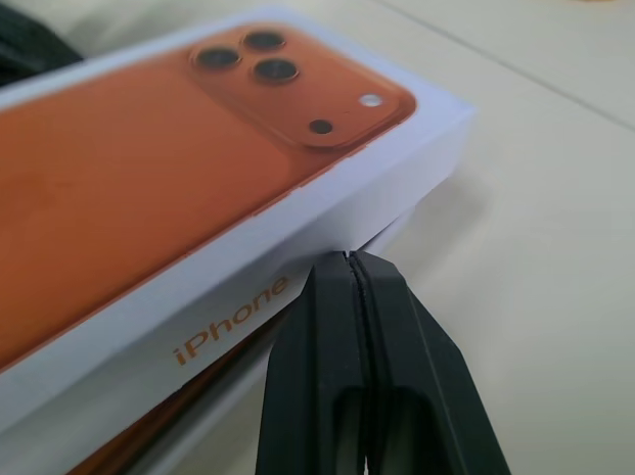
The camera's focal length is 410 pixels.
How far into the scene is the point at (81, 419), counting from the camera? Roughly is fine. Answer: 0.07 meters
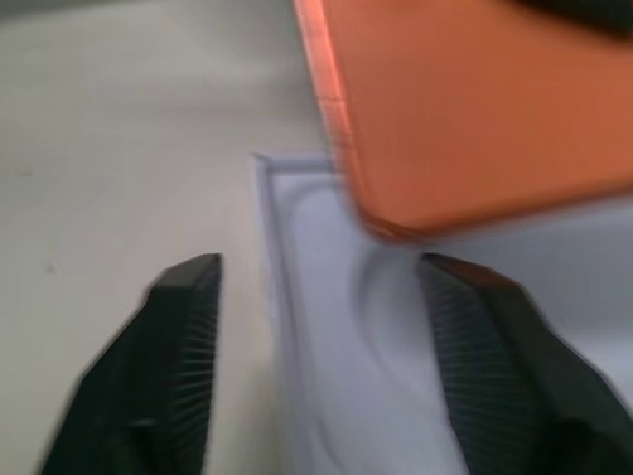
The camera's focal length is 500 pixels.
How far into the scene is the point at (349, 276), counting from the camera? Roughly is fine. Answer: 0.15 meters
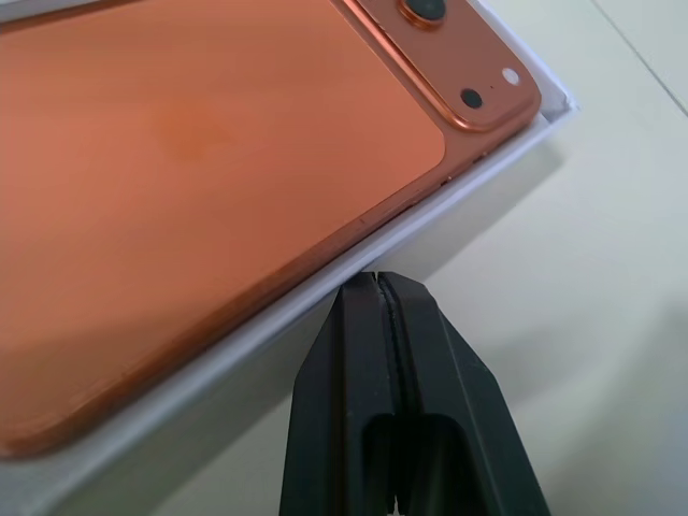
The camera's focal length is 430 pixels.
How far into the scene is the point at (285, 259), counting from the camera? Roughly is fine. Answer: 0.08 meters
